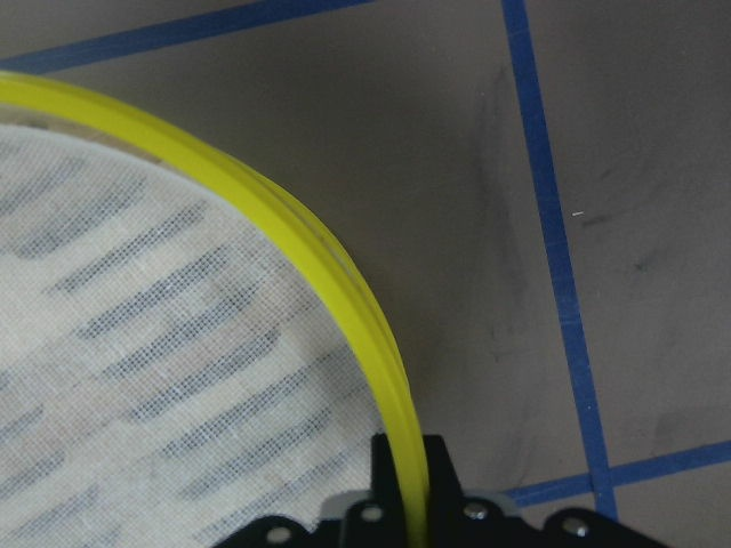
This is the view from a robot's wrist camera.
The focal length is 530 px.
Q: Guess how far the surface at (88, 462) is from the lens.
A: 155 millimetres.
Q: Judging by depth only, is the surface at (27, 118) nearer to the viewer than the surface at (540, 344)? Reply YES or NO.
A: YES.
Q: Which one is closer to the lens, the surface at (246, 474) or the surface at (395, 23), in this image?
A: The surface at (246, 474).
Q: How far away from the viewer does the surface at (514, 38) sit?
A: 227 millimetres.
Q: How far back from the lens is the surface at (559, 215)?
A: 234 millimetres.
